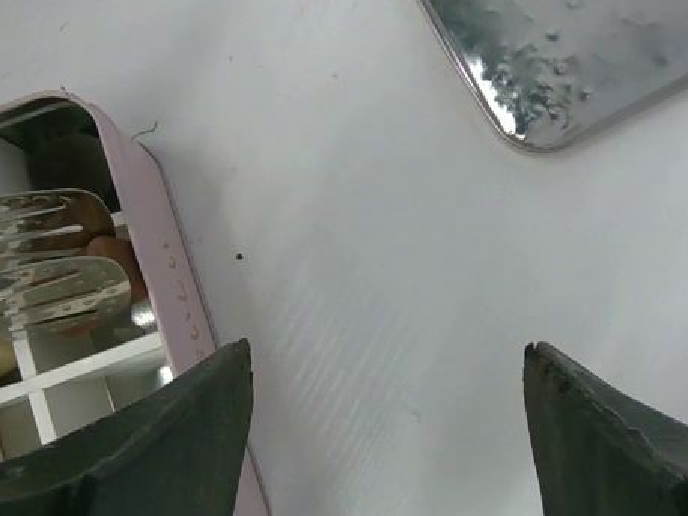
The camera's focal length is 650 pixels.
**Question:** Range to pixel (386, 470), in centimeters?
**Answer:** 25.5 centimeters

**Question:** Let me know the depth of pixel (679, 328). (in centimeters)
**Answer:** 25.4 centimeters

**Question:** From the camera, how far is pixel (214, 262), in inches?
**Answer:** 10.6 inches

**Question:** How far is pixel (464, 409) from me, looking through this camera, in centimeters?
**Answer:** 25.6 centimeters

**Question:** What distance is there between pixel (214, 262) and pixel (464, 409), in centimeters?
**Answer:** 11.7 centimeters

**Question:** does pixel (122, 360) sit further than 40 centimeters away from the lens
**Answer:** No

